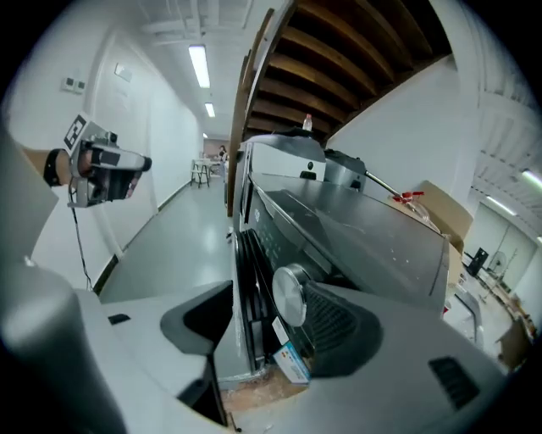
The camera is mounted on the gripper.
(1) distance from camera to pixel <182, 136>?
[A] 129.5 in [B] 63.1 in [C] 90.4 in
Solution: [C]
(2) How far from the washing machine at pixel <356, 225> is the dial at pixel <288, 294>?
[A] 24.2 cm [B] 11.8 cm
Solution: [B]
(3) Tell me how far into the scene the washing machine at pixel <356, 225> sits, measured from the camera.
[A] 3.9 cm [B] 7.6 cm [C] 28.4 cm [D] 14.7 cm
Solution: [D]
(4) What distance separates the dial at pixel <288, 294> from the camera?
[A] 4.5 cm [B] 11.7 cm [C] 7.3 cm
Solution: [B]
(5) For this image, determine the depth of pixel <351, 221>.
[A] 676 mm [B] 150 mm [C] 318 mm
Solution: [B]
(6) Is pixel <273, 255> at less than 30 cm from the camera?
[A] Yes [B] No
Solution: [A]
